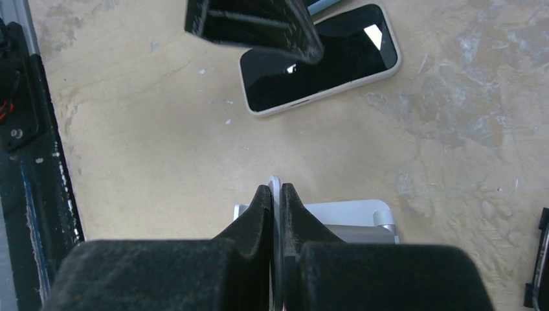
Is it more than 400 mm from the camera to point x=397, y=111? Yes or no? no
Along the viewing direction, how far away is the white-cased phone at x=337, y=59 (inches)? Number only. 10.3
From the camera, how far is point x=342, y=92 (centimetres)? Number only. 27.0
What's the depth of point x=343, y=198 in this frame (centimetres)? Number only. 25.7
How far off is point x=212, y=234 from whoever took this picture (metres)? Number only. 0.291
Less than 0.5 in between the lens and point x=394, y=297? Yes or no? no
